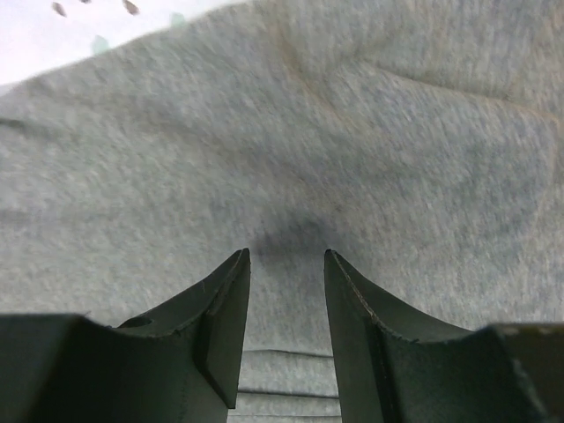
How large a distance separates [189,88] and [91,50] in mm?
43

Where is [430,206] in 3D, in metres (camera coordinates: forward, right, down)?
(0.157, 0.064, -0.005)

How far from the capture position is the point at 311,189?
15.7 centimetres

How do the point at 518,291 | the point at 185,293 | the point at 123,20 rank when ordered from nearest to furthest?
the point at 185,293 → the point at 123,20 → the point at 518,291

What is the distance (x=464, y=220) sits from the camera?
158mm

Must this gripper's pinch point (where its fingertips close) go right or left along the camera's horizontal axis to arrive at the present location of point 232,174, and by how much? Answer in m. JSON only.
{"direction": "left", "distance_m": 0.024}

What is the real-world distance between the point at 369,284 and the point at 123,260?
132mm

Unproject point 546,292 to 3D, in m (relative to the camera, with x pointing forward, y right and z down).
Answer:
(0.168, 0.126, 0.037)

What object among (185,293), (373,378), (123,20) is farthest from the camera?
(123,20)

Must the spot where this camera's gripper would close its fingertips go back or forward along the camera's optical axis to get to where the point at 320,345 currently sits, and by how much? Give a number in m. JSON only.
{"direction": "forward", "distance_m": 0.040}

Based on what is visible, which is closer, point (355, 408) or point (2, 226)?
point (355, 408)

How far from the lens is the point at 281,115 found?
146 mm

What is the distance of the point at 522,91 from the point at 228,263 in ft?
0.435

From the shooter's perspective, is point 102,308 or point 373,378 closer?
point 373,378

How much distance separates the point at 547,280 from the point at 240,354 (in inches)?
5.90

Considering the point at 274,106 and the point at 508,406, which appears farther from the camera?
the point at 274,106

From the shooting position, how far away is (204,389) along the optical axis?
0.074m

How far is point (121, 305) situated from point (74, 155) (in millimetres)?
83

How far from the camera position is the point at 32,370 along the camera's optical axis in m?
0.031

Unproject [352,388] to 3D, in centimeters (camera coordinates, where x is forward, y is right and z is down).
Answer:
(8.6, 1.6, 4.3)

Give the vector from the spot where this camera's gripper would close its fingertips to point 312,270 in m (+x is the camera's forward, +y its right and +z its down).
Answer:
(0.023, 0.013, 0.008)

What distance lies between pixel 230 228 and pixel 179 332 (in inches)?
4.21

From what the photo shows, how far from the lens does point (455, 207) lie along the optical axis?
155mm

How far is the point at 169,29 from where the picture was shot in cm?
13.7

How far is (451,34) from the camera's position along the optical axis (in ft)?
0.427

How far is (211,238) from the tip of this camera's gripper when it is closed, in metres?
0.043

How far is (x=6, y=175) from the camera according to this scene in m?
0.165
